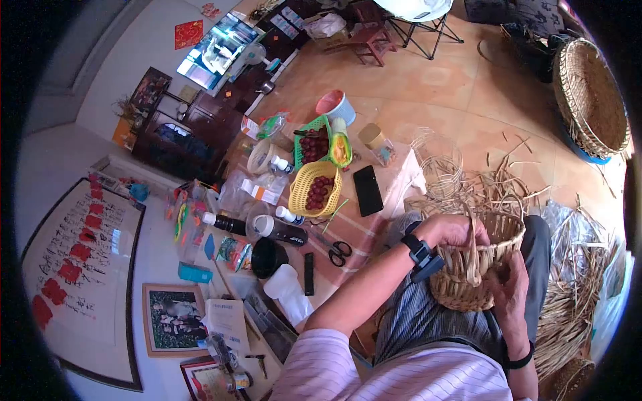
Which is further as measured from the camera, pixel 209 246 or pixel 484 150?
pixel 209 246

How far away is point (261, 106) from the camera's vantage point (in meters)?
2.65

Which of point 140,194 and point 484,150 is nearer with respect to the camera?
point 484,150

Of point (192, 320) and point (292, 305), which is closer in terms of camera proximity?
point (292, 305)

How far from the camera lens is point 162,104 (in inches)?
76.78

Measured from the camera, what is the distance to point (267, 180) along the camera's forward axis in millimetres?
955

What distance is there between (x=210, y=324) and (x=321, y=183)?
759 mm

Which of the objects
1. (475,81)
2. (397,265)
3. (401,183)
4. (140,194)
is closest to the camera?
(397,265)

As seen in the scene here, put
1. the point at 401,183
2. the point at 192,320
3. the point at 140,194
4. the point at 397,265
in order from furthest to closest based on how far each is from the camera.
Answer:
the point at 140,194 > the point at 192,320 > the point at 401,183 > the point at 397,265

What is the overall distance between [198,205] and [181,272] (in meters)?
0.71

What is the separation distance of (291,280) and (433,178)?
2.642 feet

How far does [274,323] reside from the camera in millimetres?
741

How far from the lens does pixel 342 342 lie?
0.811 ft

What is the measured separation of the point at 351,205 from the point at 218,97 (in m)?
3.03

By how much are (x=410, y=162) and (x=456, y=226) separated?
0.36m

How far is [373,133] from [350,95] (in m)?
1.21

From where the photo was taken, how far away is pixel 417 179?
65.1 centimetres

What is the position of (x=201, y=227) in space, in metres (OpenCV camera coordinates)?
(-0.805, 0.142, 1.151)

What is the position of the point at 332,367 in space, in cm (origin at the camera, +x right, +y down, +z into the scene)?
(0.8, 20.8, 20.2)

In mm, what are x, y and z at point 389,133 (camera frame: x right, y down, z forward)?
(395, -446, 1175)

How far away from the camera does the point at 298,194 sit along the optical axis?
75.1 cm

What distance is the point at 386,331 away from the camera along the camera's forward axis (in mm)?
416

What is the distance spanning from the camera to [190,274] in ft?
2.68
